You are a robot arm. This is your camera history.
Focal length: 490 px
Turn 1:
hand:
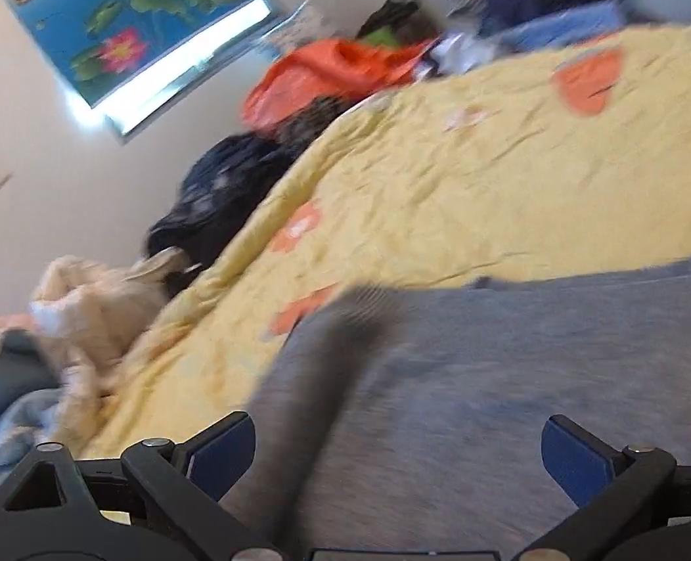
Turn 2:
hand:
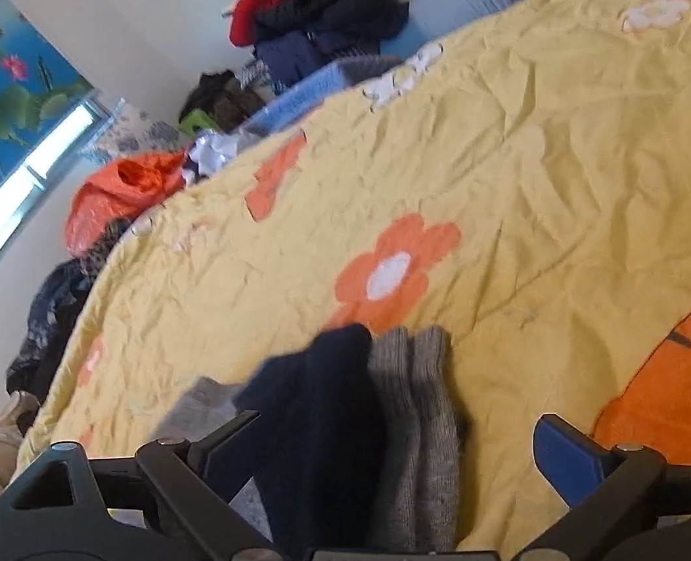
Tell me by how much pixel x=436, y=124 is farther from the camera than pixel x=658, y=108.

16.4 cm

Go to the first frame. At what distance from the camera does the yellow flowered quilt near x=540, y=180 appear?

39.2 cm

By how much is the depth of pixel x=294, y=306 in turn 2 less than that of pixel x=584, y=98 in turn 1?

8.4 cm

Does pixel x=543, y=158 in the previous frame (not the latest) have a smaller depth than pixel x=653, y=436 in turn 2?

no

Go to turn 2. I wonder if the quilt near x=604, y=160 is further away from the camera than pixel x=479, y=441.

yes

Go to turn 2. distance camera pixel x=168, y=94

274.1 cm

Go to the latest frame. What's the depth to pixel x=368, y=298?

29.6 cm

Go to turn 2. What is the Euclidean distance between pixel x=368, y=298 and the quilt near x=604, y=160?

15.8 cm

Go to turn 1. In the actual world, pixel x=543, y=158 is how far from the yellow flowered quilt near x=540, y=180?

3.5 cm

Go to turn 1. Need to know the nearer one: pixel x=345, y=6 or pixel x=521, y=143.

pixel x=521, y=143

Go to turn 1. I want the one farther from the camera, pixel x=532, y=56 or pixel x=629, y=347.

pixel x=532, y=56

